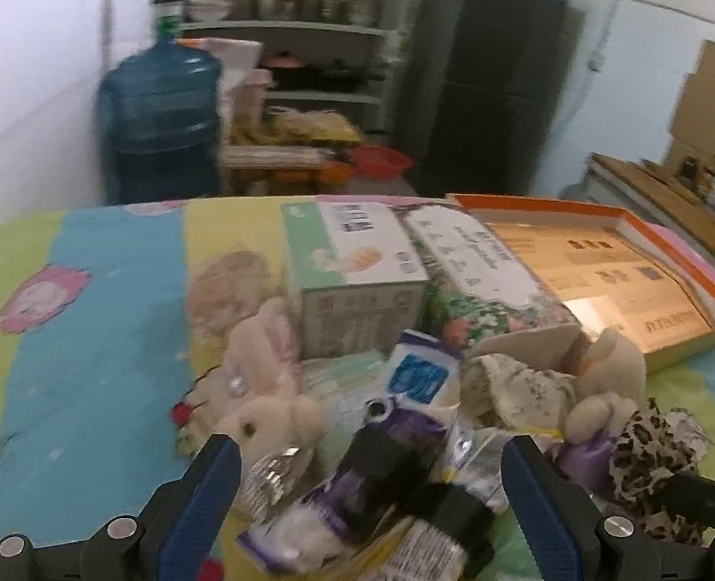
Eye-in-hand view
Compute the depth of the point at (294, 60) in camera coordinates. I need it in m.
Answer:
Maybe 1.826 metres.
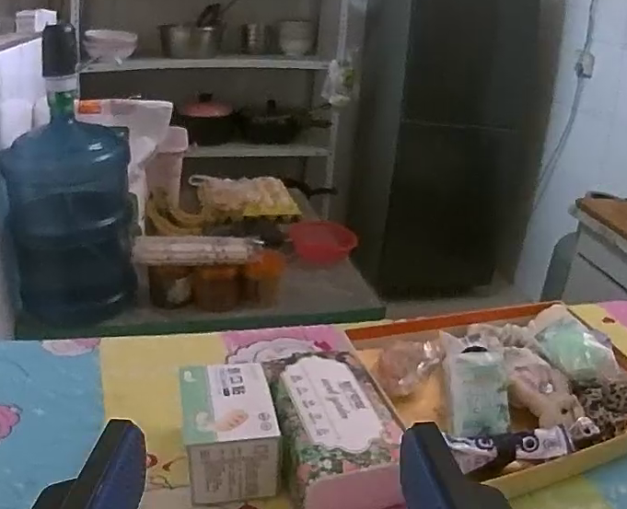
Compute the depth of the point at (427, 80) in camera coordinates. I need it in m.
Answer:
Maybe 2.013 metres.
